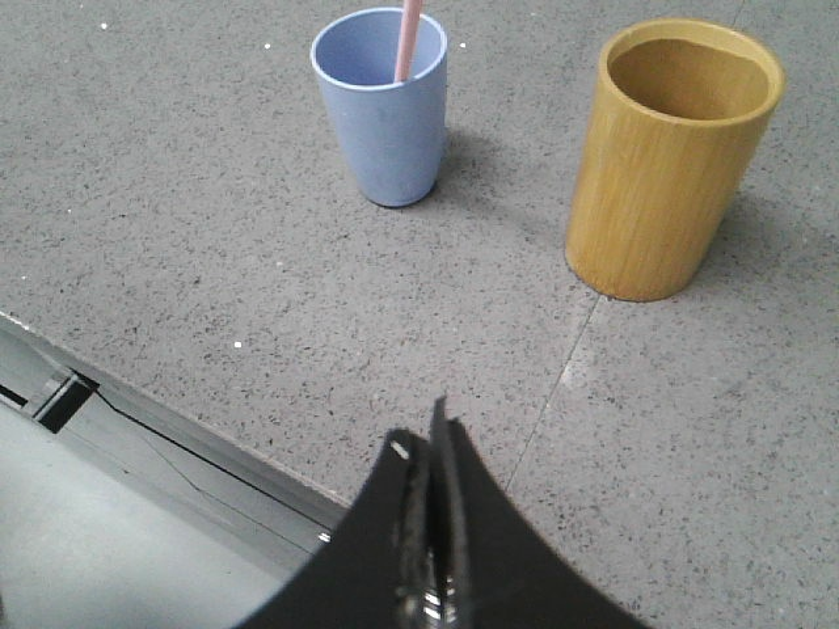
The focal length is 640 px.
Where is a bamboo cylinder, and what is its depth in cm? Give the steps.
Pixel: (688, 91)
Endpoints: (589, 123), (733, 192)
Apparent size = √((733 − 589)² + (192 − 123)²) = 160 px
Physical size ≈ 7.8 cm
Distance = focal length × physical size ÷ apparent size = 640 × 7.8 ÷ 160 = 31.2 cm
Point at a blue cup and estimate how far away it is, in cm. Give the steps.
Pixel: (388, 125)
Endpoints: (327, 107), (445, 107)
Apparent size = 445 − 327 = 118 px
Physical size ≈ 6.9 cm
Distance = focal length × physical size ÷ apparent size = 640 × 6.9 ÷ 118 = 37.4 cm
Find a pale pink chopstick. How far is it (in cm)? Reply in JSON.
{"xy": [409, 38], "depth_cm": 31.8}
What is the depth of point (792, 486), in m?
0.31
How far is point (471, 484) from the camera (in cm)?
9.1
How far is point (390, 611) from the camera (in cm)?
6.4
